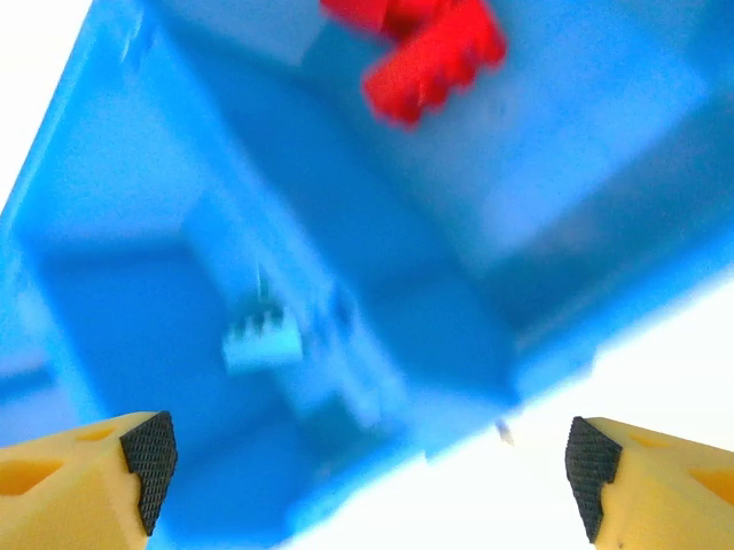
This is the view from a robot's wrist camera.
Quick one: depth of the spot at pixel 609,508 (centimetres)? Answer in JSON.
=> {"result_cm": 7.9}
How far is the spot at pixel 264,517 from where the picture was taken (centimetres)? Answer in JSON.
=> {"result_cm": 23.9}
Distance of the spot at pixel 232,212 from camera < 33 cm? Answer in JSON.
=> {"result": true}
